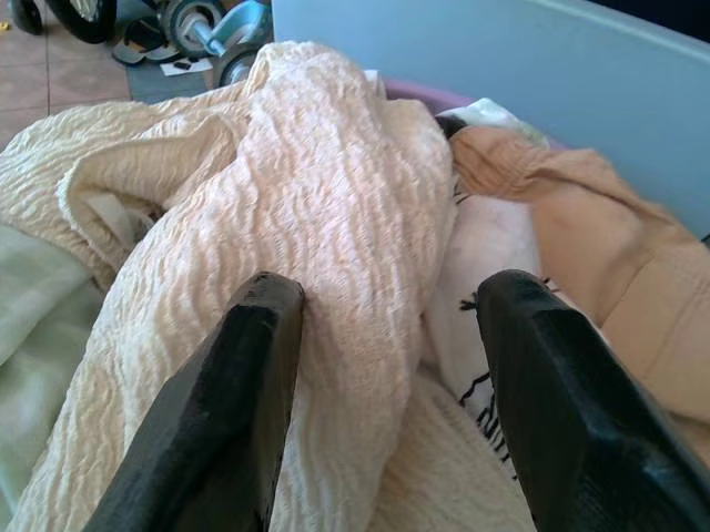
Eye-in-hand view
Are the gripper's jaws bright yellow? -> No, the gripper's jaws are black.
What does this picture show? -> Two black gripper fingers reach over a pile of fabric items, including a cream crinkled one and an orange-tan one, next to a light blue surface, with wheels visible on a tiled floor behind.
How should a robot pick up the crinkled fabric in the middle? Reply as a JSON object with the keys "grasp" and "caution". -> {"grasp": "pinch a raised fold between the two fingers and lift slowly", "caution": "avoid catching the other fabrics next to it"}
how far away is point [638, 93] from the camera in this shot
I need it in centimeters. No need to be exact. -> Around 26 centimeters
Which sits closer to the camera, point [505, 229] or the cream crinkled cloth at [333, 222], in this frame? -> The cream crinkled cloth at [333, 222]
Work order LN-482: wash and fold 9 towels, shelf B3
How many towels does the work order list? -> 9 towels
